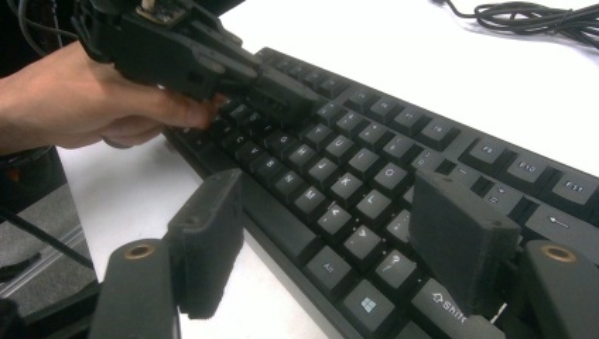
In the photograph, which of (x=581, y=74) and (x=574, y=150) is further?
(x=581, y=74)

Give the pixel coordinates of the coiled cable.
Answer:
(537, 16)

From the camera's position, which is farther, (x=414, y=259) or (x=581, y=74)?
(x=581, y=74)

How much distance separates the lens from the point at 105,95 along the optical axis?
18.5 centimetres

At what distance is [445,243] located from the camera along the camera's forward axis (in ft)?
0.26

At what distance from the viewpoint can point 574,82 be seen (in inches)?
7.80

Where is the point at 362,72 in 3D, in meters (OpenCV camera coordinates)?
(0.054, -0.083, 0.264)

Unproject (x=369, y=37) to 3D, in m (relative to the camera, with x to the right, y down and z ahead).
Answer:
(0.068, -0.128, 0.296)

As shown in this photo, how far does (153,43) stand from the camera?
15.9 cm

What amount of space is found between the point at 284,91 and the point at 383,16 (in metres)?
0.19

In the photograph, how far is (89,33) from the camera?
0.517 feet

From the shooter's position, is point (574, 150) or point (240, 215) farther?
point (574, 150)

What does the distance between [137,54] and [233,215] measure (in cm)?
12.3

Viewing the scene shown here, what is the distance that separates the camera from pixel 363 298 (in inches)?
5.13

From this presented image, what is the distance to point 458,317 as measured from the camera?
11.7cm

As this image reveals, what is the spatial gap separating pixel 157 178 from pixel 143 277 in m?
0.20

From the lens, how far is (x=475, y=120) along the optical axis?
0.654 feet
